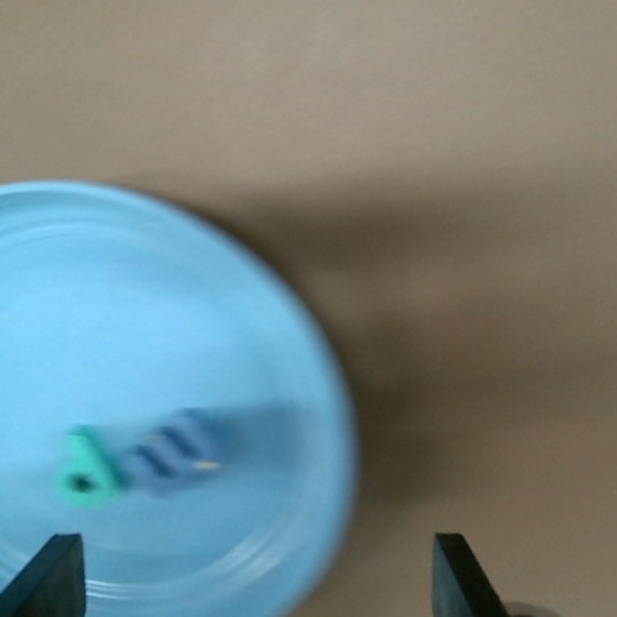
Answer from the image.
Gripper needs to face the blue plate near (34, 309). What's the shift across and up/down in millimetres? Move 87 millimetres left and 62 millimetres up.
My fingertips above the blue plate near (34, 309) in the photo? No.
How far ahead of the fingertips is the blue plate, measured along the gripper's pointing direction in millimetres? Roughly 59 millimetres.
